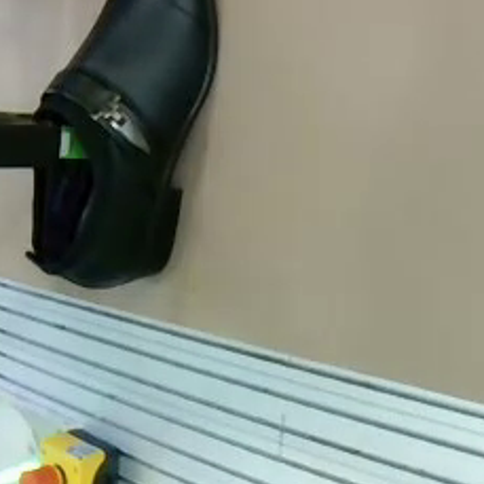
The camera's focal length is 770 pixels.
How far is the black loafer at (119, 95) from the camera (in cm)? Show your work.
Physical size: about 9.8 cm
Edge pixels: (56, 80), (195, 114)
Size in the image = sqrt((195 - 56)^2 + (114 - 80)^2) = 143 px
Depth = focal length * physical size / size in the image = 770 * 9.8 / 143 = 52.8 cm
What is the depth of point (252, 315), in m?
0.518
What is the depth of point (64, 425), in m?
0.889
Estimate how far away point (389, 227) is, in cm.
44.9
